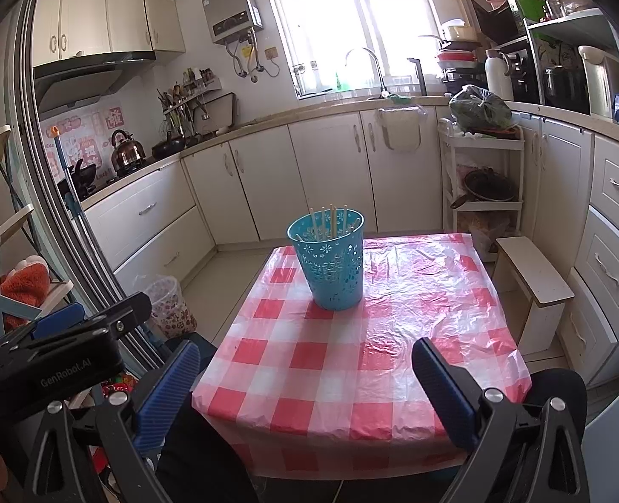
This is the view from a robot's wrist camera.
**How far is the spot at x=277, y=361 from me, looking through this camera?**
~40.3 centimetres

**Let me know whether the spot at x=135, y=174 is farther from the camera than 200 centimetres. Write 1 for yes and 0 for no.**
0

**How far into the scene is the spot at x=376, y=142, counting from the camera?**
~115.6 centimetres

**Which has more distance from the camera: the spot at x=451, y=404 or the spot at x=264, y=320?**
The spot at x=264, y=320

**Depth order question: does the spot at x=508, y=376 come after the spot at x=420, y=280 going away from the camera? Write 1 for yes and 0 for no.**
0

**In three-dimensional space, how far apart are the spot at x=376, y=142 and the spot at x=277, y=361?**
~109.8 centimetres

